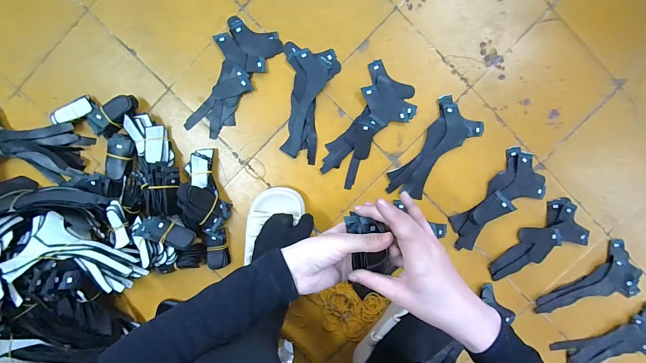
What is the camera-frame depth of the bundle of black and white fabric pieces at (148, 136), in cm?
51.9
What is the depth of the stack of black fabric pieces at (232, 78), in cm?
52.2
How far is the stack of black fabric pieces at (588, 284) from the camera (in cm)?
55.5
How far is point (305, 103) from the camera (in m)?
0.519
